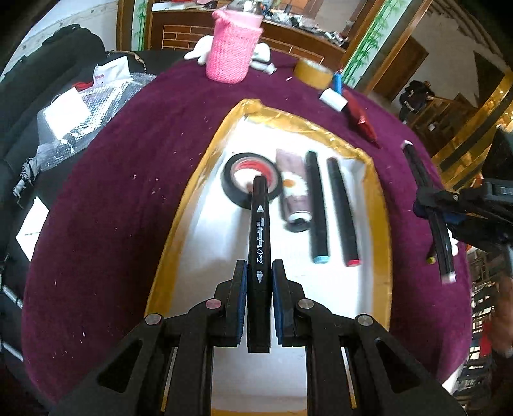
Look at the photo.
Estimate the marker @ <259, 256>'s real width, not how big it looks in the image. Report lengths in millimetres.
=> Maybe 14mm.
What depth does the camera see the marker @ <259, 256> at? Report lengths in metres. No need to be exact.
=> Estimated at 0.12m.
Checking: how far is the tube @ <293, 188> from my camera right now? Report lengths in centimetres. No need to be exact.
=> I'd estimate 19cm.
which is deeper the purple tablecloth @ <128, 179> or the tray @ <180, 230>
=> It's the purple tablecloth.
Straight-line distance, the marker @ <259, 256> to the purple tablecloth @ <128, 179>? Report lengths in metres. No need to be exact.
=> Roughly 0.15m.
